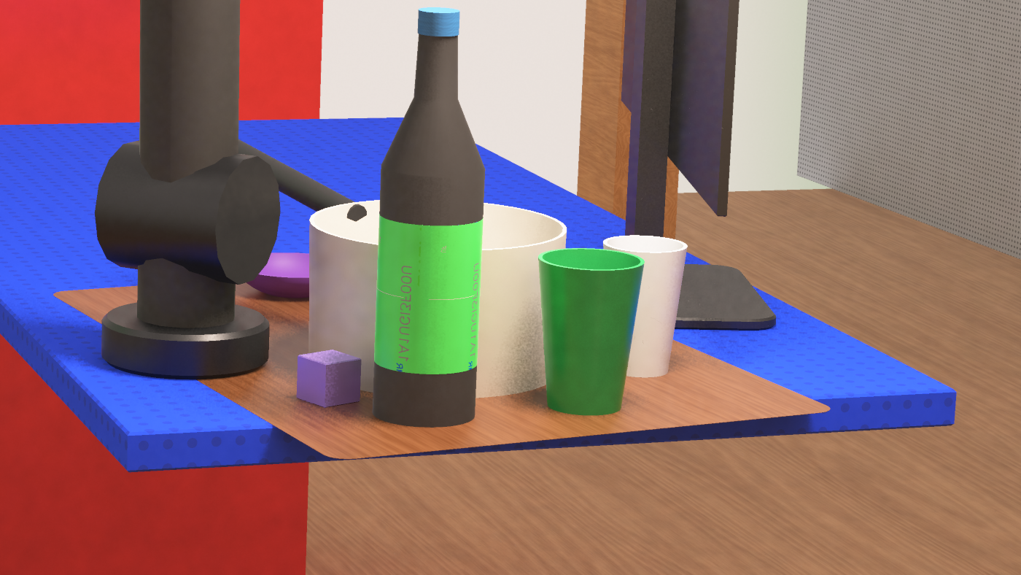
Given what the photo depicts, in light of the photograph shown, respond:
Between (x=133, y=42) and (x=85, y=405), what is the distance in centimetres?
170.3

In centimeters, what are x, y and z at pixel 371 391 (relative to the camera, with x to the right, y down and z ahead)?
(-10.5, 7.9, 252.1)

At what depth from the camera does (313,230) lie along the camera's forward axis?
2553 millimetres

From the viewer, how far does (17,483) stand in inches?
165.94

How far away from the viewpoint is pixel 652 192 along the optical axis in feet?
9.281

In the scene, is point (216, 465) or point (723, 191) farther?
point (723, 191)

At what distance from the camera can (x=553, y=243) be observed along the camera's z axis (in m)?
2.537

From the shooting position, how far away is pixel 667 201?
19.499 ft

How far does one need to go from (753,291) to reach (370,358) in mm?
489

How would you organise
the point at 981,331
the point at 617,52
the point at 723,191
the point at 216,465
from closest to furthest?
the point at 216,465 < the point at 723,191 < the point at 617,52 < the point at 981,331

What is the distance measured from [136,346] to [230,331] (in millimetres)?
72

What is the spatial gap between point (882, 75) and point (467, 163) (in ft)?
17.427

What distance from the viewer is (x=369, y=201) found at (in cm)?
265.7

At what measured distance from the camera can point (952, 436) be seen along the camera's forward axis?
18.485 feet

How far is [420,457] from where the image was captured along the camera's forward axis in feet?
17.574

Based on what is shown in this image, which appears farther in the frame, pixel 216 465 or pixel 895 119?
pixel 895 119

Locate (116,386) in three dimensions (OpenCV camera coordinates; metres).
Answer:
(-0.297, 0.074, 2.506)
